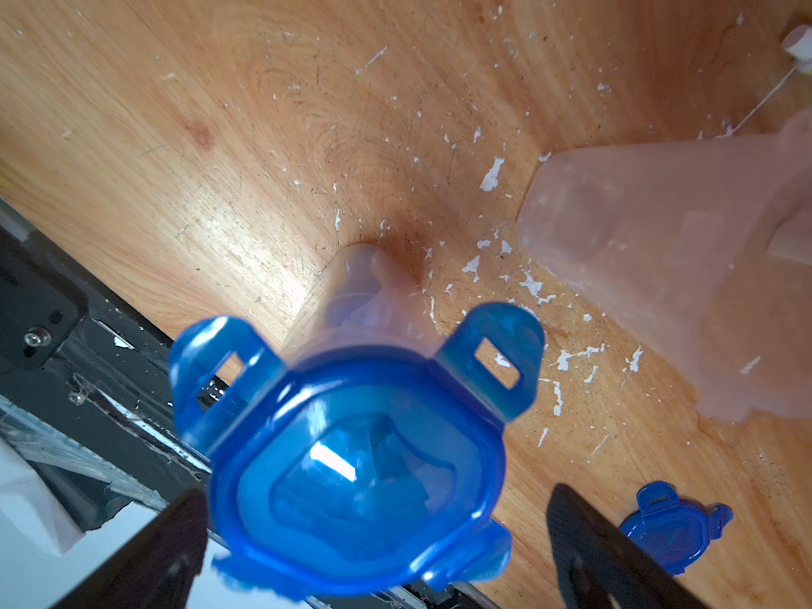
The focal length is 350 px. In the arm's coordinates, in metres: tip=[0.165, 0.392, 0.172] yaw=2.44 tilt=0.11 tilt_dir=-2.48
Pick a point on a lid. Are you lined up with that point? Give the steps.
Lid: pixel (356, 461)
Spot straight below the gripper: (381, 493)
Error right in the picture ≈ -0.007 m
Error up in the picture ≈ 0.011 m
Picture right, in the arm's axes = (cos(yaw), sin(yaw)) = (cos(2.44), sin(2.44)) = (-0.764, 0.645)
Picture up, in the arm's axes = (-sin(yaw), cos(yaw)) = (-0.645, -0.764)
Move = error right × picture right + error up × picture up = -0.007 × (-0.764, 0.645) + 0.011 × (-0.645, -0.764) = (-0.002, -0.013) m
New position = tip + move = (0.165, 0.392) + (-0.002, -0.013) = (0.163, 0.379) m
Distance to move = √((-0.002)² + (-0.013)²) = 0.013 m
Lined up (within 0.02 m)? 0.013 < 0.02, so yes
